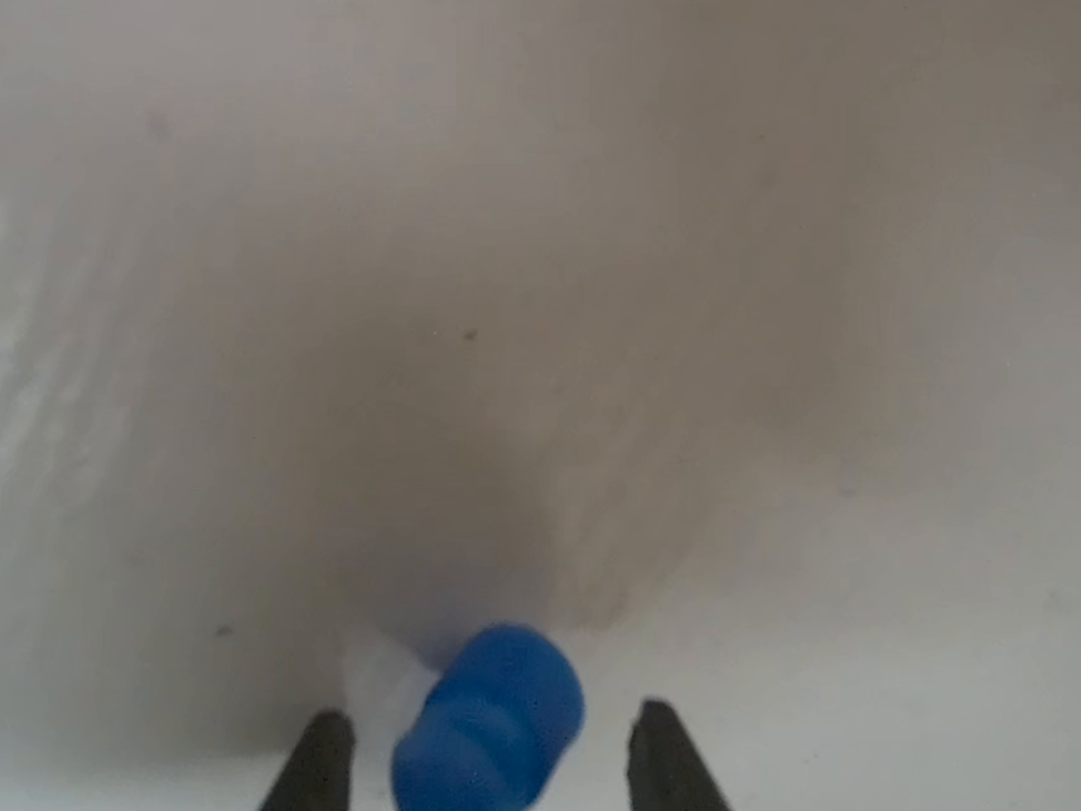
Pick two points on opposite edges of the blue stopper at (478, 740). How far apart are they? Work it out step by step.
True span ≈ 1.5 cm
Endpoints: (422, 705), (545, 783)
Span in the image = √((545 − 422)² + (783 − 705)²) = 146 px
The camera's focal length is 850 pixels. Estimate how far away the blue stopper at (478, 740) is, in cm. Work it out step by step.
Distance = focal length × true span ÷ span in the image = 850 × 1.5 ÷ 146 = 8.7 cm
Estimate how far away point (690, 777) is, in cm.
8.3
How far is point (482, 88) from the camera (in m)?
0.08
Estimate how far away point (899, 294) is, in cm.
11.1
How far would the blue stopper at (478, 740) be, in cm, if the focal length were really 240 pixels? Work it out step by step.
Distance = focal length × true span ÷ span in the image = 240 × 1.5 ÷ 146 = 2.5 cm
